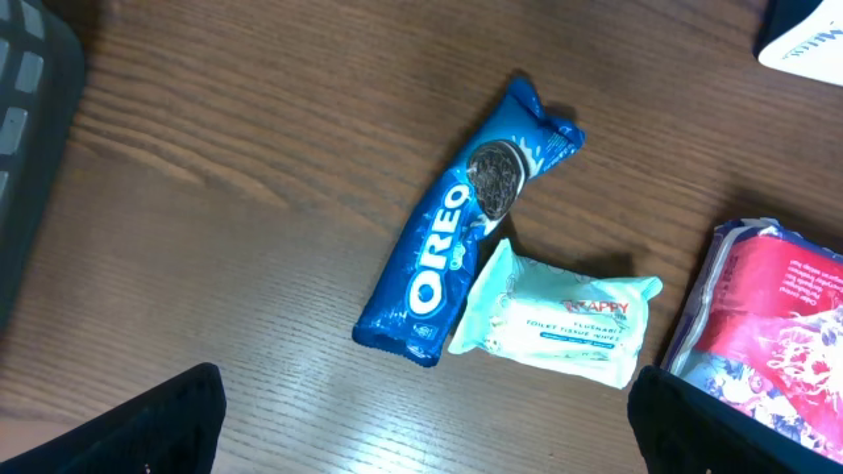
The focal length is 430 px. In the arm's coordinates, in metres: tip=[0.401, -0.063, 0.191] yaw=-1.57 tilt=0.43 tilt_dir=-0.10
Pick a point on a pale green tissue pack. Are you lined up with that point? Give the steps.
Pale green tissue pack: at (551, 317)
Spot straight below the gripper: (411, 283)
Gap right in the picture ≈ 0.085 m
Gap up in the picture ≈ -0.019 m
Picture right, in the arm's axes = (cos(yaw), sin(yaw)) = (cos(-1.57), sin(-1.57)) = (0.001, -1.000)
Picture up, in the arm's axes = (-sin(yaw), cos(yaw)) = (1.000, 0.001)
Move = gap right × picture right + gap up × picture up = 0.085 × (0.001, -1.000) + (-0.019) × (1.000, 0.001) = (-0.019, -0.085) m
New position = tip + move = (0.401, -0.063) + (-0.019, -0.085) = (0.382, -0.148) m
Length of the move = √((-0.019)² + (-0.085)²) = 0.087 m
Lined up (within 0.02 m)? 0.087 ≥ 0.02, so no
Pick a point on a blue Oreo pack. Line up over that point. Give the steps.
Blue Oreo pack: at (524, 140)
Spot straight below the gripper: (411, 283)
Gap right in the picture ≈ 0.068 m
Gap up in the picture ≈ 0.089 m
Picture right, in the arm's axes = (cos(yaw), sin(yaw)) = (cos(-1.57), sin(-1.57)) = (0.001, -1.000)
Picture up, in the arm's axes = (-sin(yaw), cos(yaw)) = (1.000, 0.001)
Move = gap right × picture right + gap up × picture up = 0.068 × (0.001, -1.000) + 0.089 × (1.000, 0.001) = (0.089, -0.068) m
New position = tip + move = (0.401, -0.063) + (0.089, -0.068) = (0.490, -0.131) m
Length of the move = √(0.089² + (-0.068)²) = 0.112 m
Lined up already (within 0.02 m)? 0.112 ≥ 0.02, so no
